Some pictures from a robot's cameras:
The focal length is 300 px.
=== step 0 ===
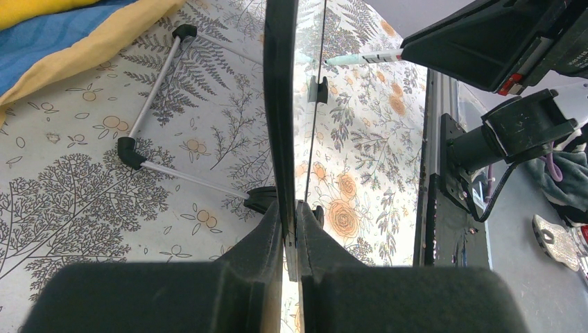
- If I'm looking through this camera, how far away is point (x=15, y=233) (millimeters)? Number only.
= 163
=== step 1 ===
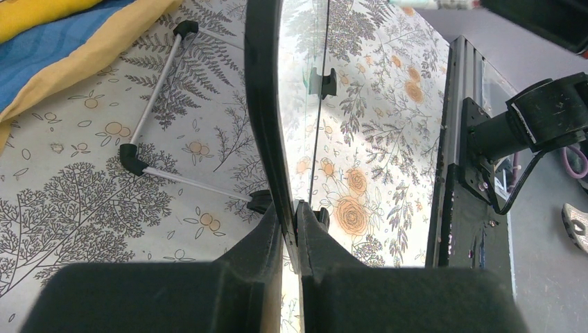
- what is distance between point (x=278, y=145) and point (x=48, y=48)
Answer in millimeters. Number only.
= 215
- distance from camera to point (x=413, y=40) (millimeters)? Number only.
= 525
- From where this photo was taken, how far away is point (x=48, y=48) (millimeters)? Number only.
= 198
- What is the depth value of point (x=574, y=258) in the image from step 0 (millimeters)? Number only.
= 600
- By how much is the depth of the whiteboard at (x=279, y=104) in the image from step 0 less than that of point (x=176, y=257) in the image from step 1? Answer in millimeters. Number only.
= 133
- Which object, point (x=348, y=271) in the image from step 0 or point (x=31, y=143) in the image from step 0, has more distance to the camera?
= point (x=31, y=143) in the image from step 0
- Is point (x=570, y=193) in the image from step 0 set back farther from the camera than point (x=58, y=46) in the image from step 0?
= Yes
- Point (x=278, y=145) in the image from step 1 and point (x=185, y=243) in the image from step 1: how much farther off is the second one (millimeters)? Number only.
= 136
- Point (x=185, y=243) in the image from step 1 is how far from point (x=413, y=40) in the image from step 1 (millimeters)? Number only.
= 510
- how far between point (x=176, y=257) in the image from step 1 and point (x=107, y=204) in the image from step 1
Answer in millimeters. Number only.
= 58
